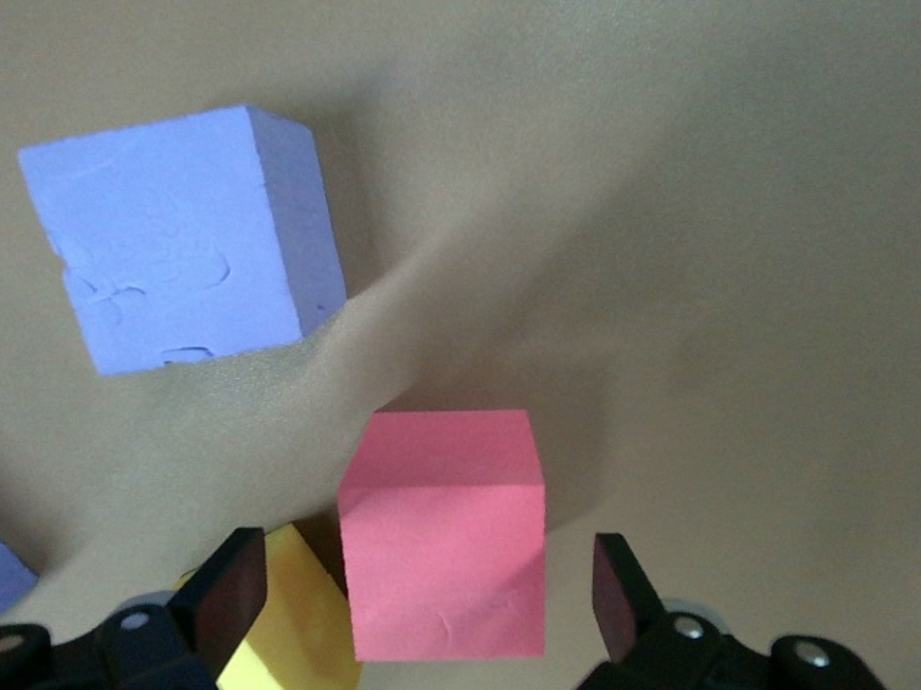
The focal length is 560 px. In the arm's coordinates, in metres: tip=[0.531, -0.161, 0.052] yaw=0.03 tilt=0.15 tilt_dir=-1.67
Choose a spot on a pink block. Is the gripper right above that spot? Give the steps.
Pink block: pixel (442, 488)
Where the gripper would land: (430, 559)
Offset right in the picture ≈ 0.004 m
Offset up in the picture ≈ 0.024 m
Picture right, in the arm's axes = (cos(yaw), sin(yaw)) = (cos(0.03), sin(0.03)) = (1.000, 0.030)
Picture up, in the arm's axes = (-sin(yaw), cos(yaw)) = (-0.030, 1.000)
Move = offset right · picture right + offset up · picture up = 0.004 · (1.000, 0.030) + 0.024 · (-0.030, 1.000) = (0.003, 0.024) m
Goal = tip + move = (0.531, -0.161) + (0.003, 0.024) = (0.534, -0.137) m
Distance to move = √(0.003² + 0.024²) = 0.024 m
Lined up (within 0.02 m)? 0.024 ≥ 0.02, so no
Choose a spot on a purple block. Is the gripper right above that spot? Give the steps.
Purple block: pixel (187, 223)
Where the gripper would land: (430, 559)
Offset right in the picture ≈ -0.058 m
Offset up in the picture ≈ 0.099 m
Picture right, in the arm's axes = (cos(yaw), sin(yaw)) = (cos(0.03), sin(0.03)) = (1.000, 0.030)
Picture up, in the arm's axes = (-sin(yaw), cos(yaw)) = (-0.030, 1.000)
Move = offset right · picture right + offset up · picture up = -0.058 · (1.000, 0.030) + 0.099 · (-0.030, 1.000) = (-0.061, 0.097) m
Goal = tip + move = (0.531, -0.161) + (-0.061, 0.097) = (0.470, -0.064) m
Distance to move = √((-0.061)² + 0.097²) = 0.115 m
Lined up (within 0.02 m)? 0.115 ≥ 0.02, so no
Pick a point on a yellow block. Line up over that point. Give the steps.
Yellow block: pixel (298, 647)
Where the gripper would land: (430, 559)
Offset right in the picture ≈ -0.050 m
Offset up in the picture ≈ -0.049 m
Picture right, in the arm's axes = (cos(yaw), sin(yaw)) = (cos(0.03), sin(0.03)) = (1.000, 0.030)
Picture up, in the arm's axes = (-sin(yaw), cos(yaw)) = (-0.030, 1.000)
Move = offset right · picture right + offset up · picture up = -0.050 · (1.000, 0.030) + (-0.049) · (-0.030, 1.000) = (-0.049, -0.051) m
Goal = tip + move = (0.531, -0.161) + (-0.049, -0.051) = (0.482, -0.212) m
Distance to move = √((-0.049)² + (-0.051)²) = 0.071 m
Lined up before the move (within 0.02 m)? 0.071 ≥ 0.02, so no
